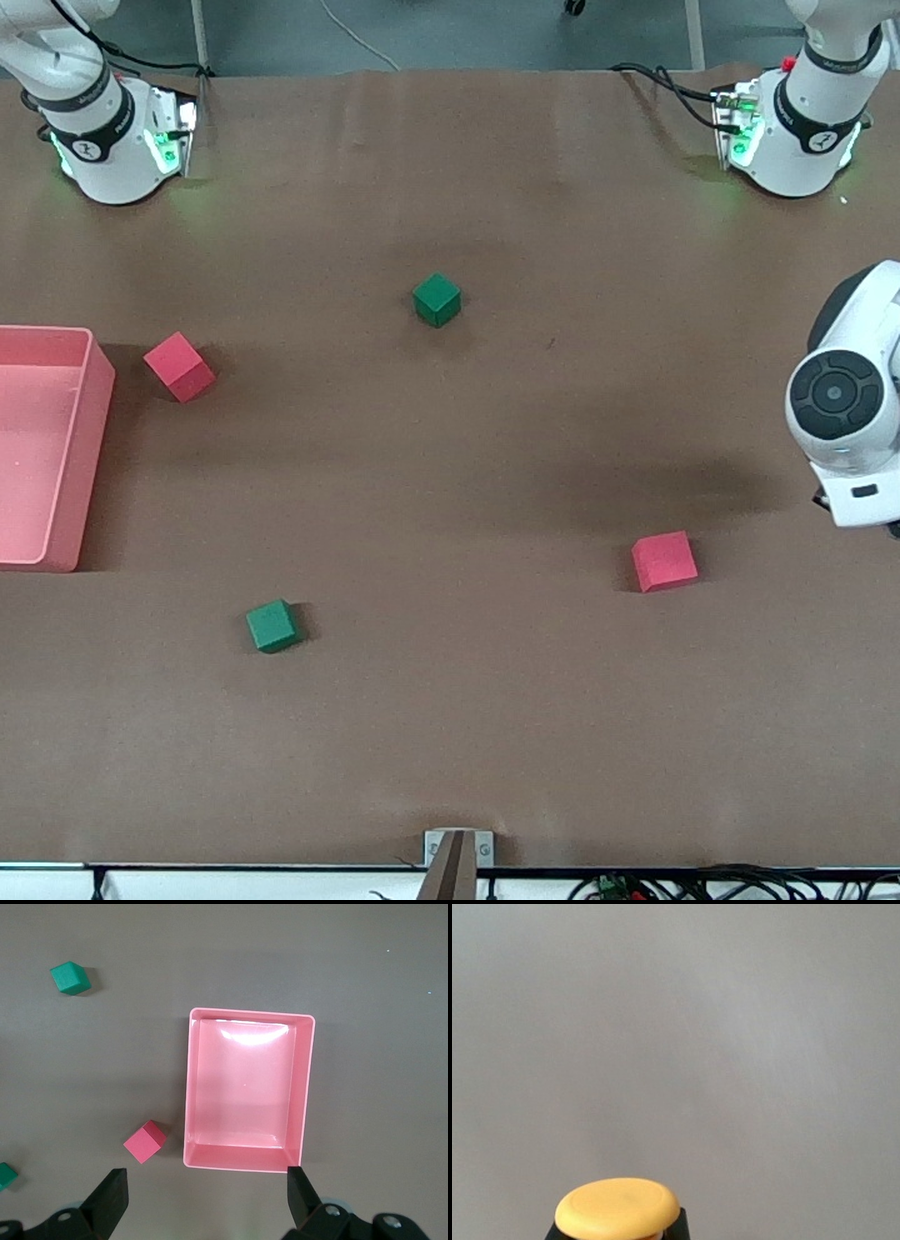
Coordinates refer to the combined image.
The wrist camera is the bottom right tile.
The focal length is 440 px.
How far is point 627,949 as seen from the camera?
360mm

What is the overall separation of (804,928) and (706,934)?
0.233 ft

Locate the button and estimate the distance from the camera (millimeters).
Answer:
(617, 1212), 127 millimeters

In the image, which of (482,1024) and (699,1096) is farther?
(482,1024)

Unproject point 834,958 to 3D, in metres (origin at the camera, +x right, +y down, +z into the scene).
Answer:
(0.105, -0.076, 0.299)

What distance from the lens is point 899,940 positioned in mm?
286

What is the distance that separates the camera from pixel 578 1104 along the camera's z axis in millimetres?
346

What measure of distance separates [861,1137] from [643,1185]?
17.6 cm

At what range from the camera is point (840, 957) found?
0.975ft

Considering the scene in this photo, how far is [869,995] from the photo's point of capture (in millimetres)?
286

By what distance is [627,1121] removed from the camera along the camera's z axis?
327mm

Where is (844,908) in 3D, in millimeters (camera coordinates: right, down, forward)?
(113, -110, 303)

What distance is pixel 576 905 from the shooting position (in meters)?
0.389

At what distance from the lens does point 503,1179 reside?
0.356 metres

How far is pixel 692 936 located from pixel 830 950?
10.2 centimetres

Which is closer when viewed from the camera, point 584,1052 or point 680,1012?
point 680,1012

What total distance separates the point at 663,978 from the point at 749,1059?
3.76 inches

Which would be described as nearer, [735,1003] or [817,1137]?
[817,1137]
